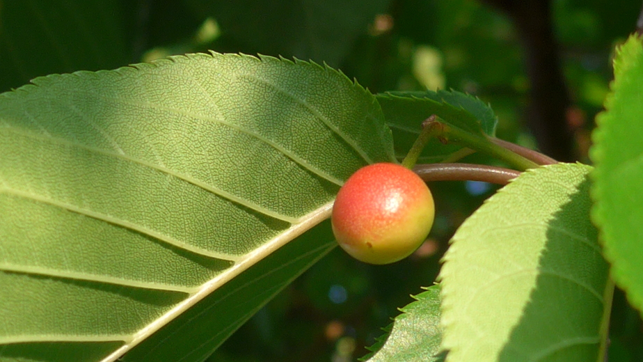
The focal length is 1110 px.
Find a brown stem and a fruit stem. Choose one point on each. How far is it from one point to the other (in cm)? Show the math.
Brown stem: at (465, 173), depth ≈ 11.5 cm
Fruit stem: at (465, 140), depth ≈ 11.5 cm
Gap across the image ≈ 0.3 cm
Depth gap = 11.5 − 11.5 = 0.0 cm
Distance = √(gap across the image² + depth gap²) = √(0.3² + 0.0²) = 0.3 cm
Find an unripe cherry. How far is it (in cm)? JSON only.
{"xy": [383, 213], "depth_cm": 10.3}
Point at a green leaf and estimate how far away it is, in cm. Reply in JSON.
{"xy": [426, 106], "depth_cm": 11.9}
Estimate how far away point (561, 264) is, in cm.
9.8
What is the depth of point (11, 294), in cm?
10.8
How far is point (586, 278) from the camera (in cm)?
9.8
